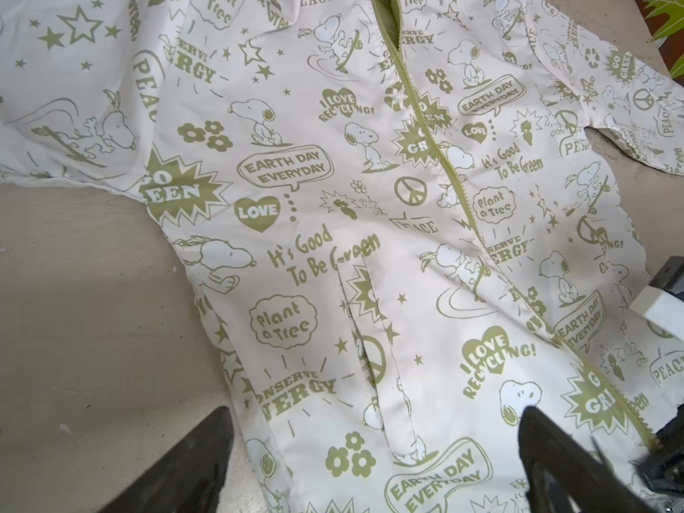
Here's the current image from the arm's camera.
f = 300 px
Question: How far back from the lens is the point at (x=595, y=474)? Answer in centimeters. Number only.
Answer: 6.2

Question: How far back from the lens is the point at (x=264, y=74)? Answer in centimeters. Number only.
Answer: 27.5

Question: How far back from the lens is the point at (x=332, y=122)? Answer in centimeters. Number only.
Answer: 28.1

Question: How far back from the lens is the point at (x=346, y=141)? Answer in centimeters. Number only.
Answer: 27.8

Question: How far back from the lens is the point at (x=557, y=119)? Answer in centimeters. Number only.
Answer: 31.1

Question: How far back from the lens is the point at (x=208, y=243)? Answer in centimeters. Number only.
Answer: 22.9

